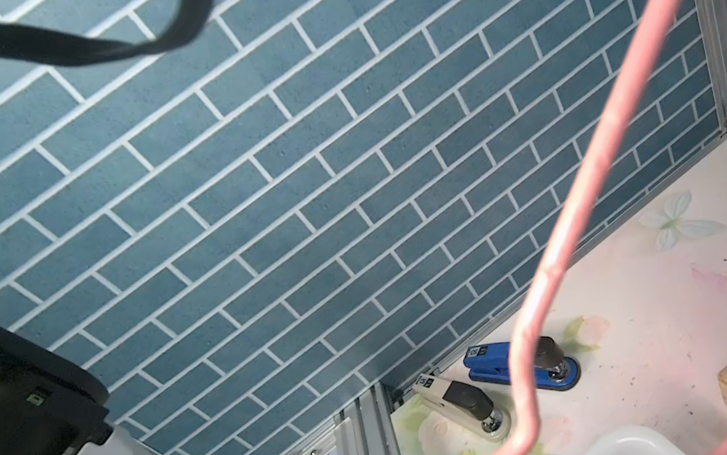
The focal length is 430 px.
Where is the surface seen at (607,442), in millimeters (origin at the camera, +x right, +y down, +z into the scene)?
(193, 159, 306)

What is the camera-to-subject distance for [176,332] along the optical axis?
0.614 metres

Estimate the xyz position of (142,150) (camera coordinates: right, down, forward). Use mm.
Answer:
(-228, -78, 531)

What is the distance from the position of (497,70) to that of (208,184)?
383mm

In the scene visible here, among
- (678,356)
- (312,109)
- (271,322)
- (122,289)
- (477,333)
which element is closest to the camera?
(678,356)

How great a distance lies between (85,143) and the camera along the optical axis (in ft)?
1.712

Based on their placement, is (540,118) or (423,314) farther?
(423,314)

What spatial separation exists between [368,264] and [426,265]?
0.087 meters

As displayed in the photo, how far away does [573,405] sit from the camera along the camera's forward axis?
0.454 m

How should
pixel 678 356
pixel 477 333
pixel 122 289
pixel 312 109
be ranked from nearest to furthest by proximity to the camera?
pixel 678 356, pixel 312 109, pixel 122 289, pixel 477 333

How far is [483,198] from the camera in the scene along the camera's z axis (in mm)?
614

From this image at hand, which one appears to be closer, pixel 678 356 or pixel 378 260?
pixel 678 356

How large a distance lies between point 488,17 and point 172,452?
703 mm

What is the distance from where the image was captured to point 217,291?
60.3 centimetres

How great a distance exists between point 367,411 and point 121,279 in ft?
1.176

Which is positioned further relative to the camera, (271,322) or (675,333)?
(271,322)

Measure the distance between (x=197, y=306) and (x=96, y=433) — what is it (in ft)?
1.058

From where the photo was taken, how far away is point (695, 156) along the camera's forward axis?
619 millimetres

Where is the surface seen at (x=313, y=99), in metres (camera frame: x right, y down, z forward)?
(-0.052, -0.140, 0.536)

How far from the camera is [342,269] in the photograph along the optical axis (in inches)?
24.35

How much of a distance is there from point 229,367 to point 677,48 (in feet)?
2.595

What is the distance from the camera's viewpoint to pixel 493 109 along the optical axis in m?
0.570

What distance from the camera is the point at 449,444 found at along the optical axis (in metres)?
0.532
